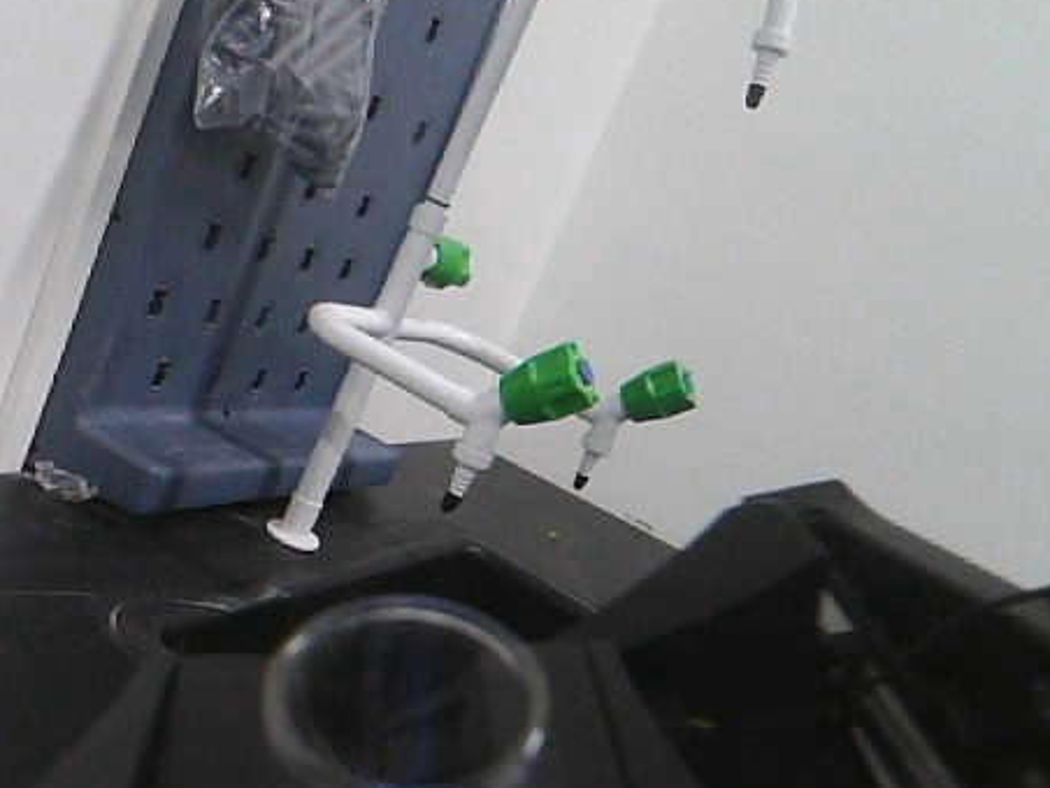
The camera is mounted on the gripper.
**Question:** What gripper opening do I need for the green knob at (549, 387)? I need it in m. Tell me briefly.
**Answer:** Approximately 0.039 meters.

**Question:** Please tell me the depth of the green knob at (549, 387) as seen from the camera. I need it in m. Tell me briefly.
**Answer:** Close to 0.659 meters.

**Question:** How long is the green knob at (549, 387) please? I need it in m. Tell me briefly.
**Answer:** 0.056 meters.

